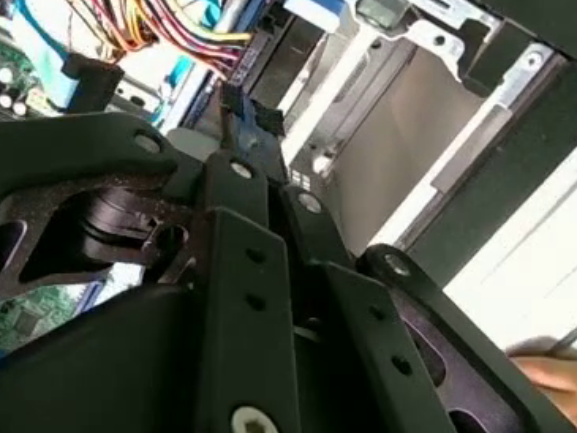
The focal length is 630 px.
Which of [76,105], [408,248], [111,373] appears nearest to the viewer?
[111,373]

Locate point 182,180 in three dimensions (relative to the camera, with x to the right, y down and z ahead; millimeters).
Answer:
(-20, -7, 116)

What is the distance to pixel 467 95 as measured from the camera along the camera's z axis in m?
0.244

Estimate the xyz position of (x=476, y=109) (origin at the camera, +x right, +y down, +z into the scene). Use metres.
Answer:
(0.056, -0.032, 0.195)

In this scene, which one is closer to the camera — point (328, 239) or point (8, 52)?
point (328, 239)

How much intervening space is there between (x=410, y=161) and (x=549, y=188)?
0.161 metres

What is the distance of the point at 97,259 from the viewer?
10.6 centimetres

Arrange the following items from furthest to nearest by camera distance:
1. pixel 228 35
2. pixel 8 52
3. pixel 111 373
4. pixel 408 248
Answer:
pixel 8 52, pixel 408 248, pixel 228 35, pixel 111 373

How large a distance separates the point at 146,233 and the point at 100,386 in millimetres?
45

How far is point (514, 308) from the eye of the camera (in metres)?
0.446

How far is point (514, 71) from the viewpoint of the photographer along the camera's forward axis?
18.5 centimetres

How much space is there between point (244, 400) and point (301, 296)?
0.043m

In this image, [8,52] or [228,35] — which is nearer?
[228,35]

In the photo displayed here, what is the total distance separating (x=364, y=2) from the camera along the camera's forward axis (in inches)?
7.38

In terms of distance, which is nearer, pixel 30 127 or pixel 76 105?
pixel 30 127

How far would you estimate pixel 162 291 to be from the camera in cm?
8.8

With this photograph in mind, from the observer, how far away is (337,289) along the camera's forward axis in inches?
3.94

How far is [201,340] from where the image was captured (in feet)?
0.245

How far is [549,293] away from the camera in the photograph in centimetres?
43.8

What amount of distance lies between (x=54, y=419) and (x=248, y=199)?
0.060 metres

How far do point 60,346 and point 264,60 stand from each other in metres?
0.141

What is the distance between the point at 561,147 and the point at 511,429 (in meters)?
0.112

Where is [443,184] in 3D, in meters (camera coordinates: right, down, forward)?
(0.047, -0.010, 0.203)
